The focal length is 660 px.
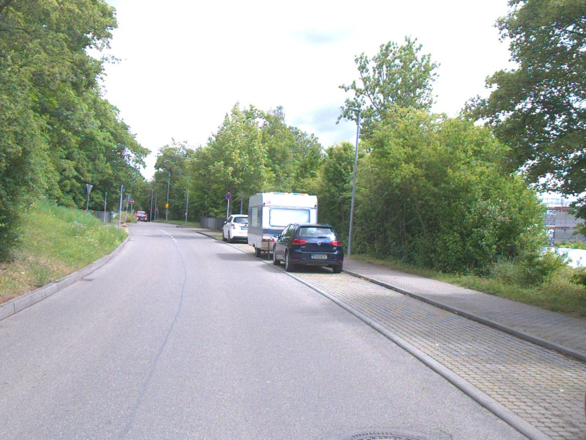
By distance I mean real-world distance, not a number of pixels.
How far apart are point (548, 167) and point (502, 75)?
281cm

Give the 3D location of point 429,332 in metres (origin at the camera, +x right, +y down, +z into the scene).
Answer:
(2.01, 1.56, 9.70)

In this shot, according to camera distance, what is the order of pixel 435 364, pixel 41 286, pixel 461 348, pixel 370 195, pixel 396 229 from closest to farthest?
pixel 435 364 < pixel 461 348 < pixel 41 286 < pixel 396 229 < pixel 370 195

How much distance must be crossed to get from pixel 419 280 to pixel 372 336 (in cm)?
904

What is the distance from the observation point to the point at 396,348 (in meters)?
8.35

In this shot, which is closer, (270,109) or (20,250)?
(20,250)

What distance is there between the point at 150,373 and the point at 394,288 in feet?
33.1

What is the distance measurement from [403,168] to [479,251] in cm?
366

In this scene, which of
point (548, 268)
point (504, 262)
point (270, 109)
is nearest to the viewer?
point (548, 268)

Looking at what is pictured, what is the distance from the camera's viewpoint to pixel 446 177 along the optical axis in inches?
791

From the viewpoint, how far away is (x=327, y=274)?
19448 mm

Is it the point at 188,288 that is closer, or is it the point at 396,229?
the point at 188,288

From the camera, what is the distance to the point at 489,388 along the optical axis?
20.3 feet

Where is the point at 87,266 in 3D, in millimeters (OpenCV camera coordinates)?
(-5667, 1239, 17934)

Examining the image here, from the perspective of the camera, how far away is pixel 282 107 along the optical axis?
69.1 metres

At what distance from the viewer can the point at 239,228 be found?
38172mm

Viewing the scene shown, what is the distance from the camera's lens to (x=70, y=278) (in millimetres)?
14669

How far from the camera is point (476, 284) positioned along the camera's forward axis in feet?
53.8

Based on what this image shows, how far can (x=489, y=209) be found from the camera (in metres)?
18.8

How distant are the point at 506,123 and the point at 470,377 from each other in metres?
8.49

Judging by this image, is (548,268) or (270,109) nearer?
(548,268)

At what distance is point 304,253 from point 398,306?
24.2ft

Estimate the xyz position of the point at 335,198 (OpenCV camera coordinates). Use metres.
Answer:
(2.05, -0.99, 31.86)
